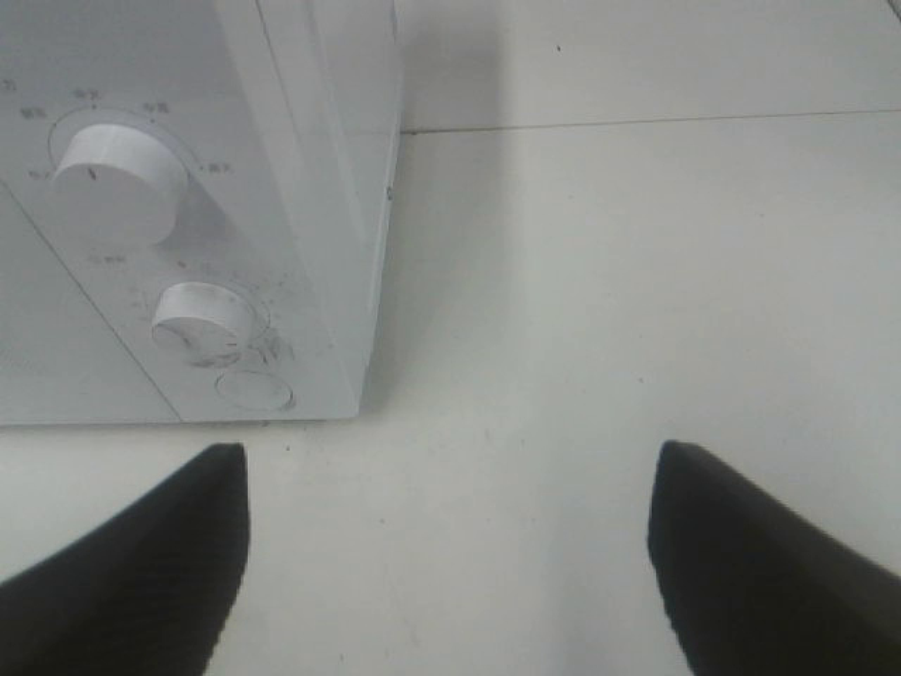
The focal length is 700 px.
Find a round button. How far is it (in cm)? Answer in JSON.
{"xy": [120, 183], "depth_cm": 21.5}
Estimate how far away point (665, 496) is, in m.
0.115
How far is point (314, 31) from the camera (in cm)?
28.4
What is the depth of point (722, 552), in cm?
9.6
